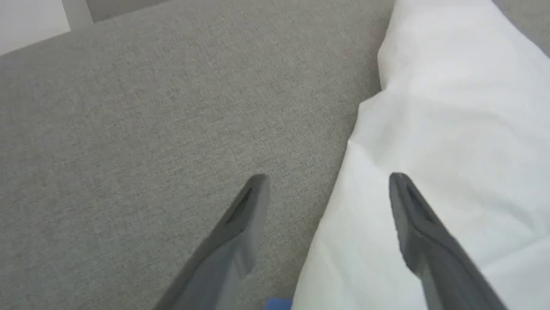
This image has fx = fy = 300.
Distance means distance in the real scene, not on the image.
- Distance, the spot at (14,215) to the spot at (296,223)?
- Straight line: 163 mm.
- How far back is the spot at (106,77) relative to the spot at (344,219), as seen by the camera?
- Around 52 mm, I think.
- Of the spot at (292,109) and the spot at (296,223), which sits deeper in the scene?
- That would be the spot at (292,109).
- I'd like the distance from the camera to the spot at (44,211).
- 190 mm from the camera.
